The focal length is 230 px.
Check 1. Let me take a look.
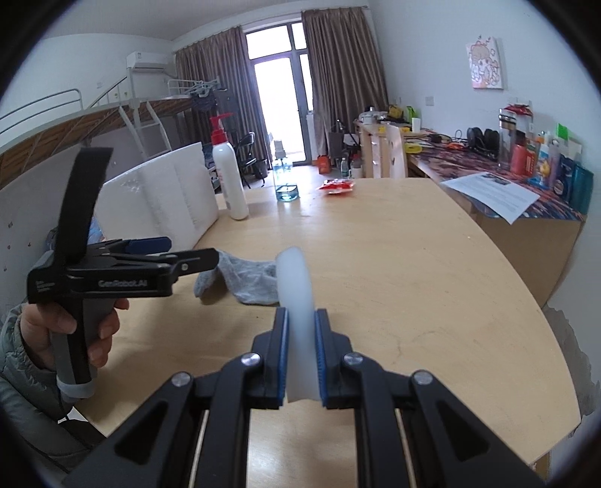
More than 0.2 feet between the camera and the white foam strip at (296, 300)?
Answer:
Yes
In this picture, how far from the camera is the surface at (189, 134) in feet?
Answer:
11.0
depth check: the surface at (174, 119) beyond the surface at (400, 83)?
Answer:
Yes
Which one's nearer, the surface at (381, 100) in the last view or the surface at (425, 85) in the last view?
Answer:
surface at (425, 85) in the last view
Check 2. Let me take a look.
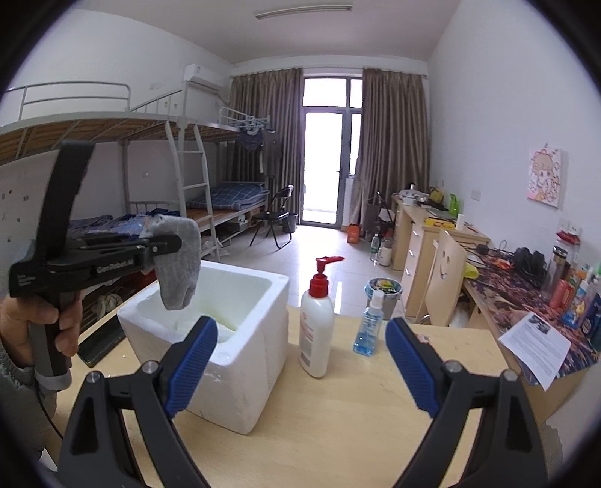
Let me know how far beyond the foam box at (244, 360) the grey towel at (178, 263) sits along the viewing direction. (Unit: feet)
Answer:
0.1
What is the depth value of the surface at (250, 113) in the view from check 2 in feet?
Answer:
10.8
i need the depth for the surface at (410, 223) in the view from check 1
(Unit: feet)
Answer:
1.1
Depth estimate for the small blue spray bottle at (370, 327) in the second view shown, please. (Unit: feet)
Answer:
1.2
